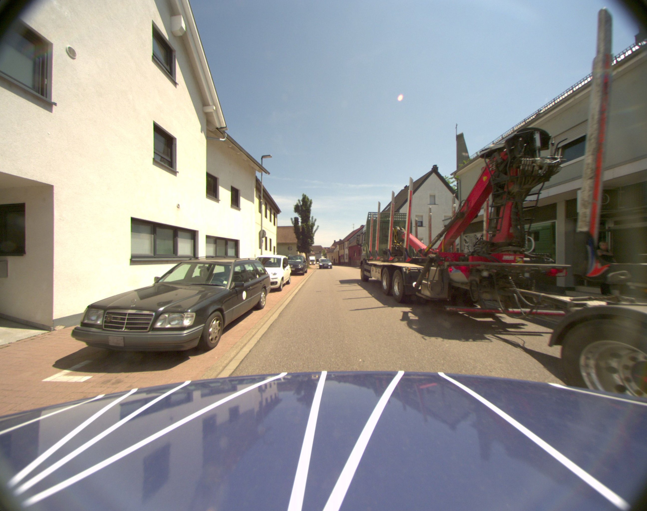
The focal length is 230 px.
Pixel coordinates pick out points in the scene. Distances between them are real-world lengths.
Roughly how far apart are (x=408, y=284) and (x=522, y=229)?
2.71m

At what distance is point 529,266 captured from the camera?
3.89 m

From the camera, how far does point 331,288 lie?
11.8m

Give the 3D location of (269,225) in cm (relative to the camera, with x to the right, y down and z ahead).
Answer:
(-489, -287, 2018)

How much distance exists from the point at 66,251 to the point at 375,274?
30.5 ft

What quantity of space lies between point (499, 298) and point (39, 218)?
839 centimetres

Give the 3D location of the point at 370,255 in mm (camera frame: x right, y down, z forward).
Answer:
(2318, -123, 11481)

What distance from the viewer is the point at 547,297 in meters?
3.85

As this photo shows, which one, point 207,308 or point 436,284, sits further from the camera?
point 436,284

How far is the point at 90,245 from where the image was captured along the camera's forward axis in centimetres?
483

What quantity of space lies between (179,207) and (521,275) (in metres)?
9.18

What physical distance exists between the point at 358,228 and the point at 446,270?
61.9 meters

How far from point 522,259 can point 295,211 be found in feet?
91.4

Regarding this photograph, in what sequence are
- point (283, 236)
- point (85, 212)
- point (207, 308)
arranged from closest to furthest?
1. point (207, 308)
2. point (85, 212)
3. point (283, 236)

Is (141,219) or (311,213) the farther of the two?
(311,213)

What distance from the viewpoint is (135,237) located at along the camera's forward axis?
6.14 m

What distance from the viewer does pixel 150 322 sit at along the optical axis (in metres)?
3.07

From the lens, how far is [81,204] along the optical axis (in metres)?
4.65

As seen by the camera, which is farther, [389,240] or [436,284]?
[389,240]

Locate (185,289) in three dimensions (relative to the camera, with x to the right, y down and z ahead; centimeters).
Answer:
(-320, 71, 520)

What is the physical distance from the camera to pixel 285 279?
10580 mm

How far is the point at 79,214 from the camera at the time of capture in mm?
4602

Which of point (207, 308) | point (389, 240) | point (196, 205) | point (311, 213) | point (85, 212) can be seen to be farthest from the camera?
point (311, 213)
